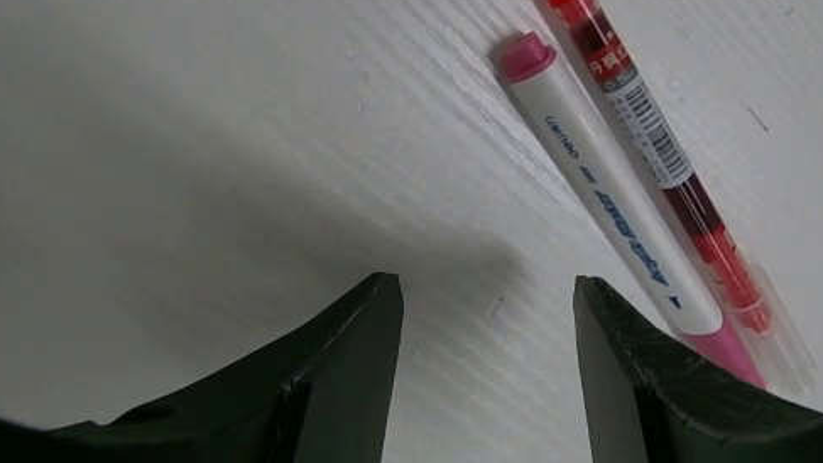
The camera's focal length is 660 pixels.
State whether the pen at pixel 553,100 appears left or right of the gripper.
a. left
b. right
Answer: b
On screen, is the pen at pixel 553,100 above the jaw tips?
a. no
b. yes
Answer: b
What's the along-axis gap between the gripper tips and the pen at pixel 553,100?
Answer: 3.2 cm
